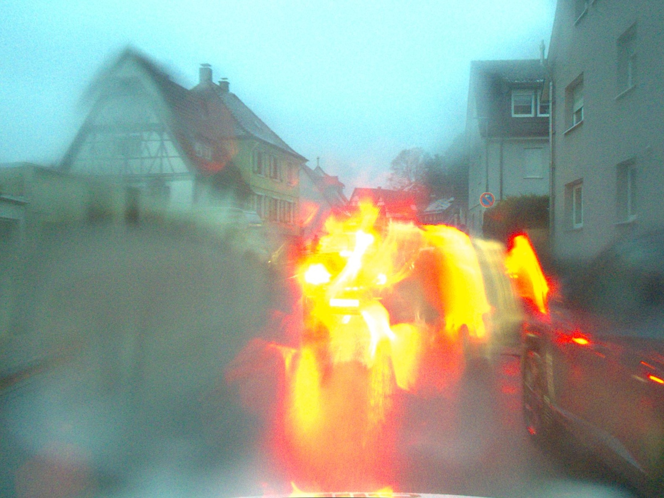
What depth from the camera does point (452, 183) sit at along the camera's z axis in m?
27.3

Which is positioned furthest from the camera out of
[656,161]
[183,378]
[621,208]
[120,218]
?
[120,218]

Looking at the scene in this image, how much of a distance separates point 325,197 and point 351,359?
189ft

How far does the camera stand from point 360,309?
38.6 feet

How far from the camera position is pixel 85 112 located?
118 feet

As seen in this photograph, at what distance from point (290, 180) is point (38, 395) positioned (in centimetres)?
4367

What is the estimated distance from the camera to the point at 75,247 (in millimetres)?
26062

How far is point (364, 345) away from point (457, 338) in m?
2.39

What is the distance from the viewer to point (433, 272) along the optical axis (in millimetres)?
13279

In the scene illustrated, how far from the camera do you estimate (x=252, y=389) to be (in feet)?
24.0

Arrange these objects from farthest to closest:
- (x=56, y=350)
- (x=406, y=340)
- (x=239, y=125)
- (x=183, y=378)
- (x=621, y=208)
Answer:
(x=239, y=125) > (x=621, y=208) > (x=406, y=340) > (x=56, y=350) > (x=183, y=378)

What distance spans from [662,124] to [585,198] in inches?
201

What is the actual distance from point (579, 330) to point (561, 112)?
56.9 ft

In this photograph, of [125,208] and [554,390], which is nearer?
[554,390]

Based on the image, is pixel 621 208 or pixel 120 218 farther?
pixel 120 218

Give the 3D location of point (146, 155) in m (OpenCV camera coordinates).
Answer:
(-9.90, -4.77, 35.81)

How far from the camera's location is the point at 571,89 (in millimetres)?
19844

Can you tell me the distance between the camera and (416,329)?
12832 mm

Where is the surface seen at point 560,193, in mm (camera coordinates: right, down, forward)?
(7035, -1632, 20576)

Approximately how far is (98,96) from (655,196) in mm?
30198

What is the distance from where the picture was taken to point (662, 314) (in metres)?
3.71

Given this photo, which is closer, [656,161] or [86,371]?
[86,371]

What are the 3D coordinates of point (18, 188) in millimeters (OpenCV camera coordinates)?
(-10440, -1922, 22312)
